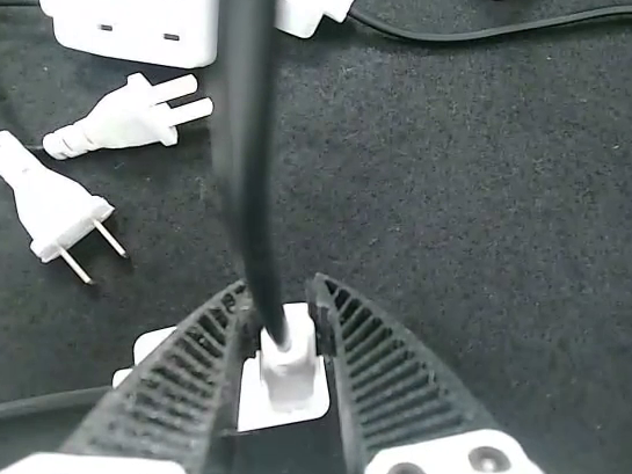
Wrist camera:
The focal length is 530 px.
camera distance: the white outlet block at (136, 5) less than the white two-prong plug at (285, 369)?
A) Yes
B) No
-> B)
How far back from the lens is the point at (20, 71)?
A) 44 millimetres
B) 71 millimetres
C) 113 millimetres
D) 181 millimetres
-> D)
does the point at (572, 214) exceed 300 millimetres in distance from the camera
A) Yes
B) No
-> B)
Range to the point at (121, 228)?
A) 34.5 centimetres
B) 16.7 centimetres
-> B)
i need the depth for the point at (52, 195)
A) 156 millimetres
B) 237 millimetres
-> A)
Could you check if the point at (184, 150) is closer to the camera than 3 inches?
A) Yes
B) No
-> B)
